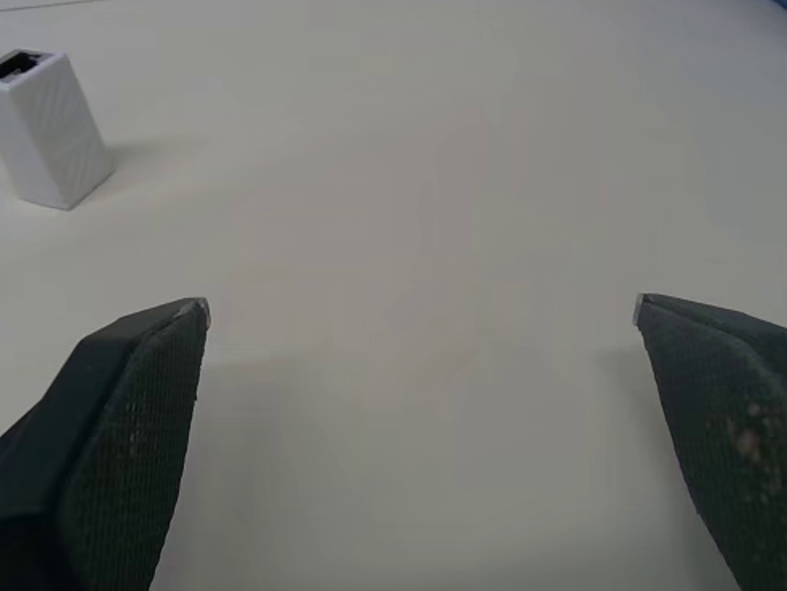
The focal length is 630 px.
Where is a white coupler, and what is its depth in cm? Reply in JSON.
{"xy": [37, 125], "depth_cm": 14.7}
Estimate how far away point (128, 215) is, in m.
0.16
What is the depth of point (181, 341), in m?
0.09
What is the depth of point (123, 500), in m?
0.07
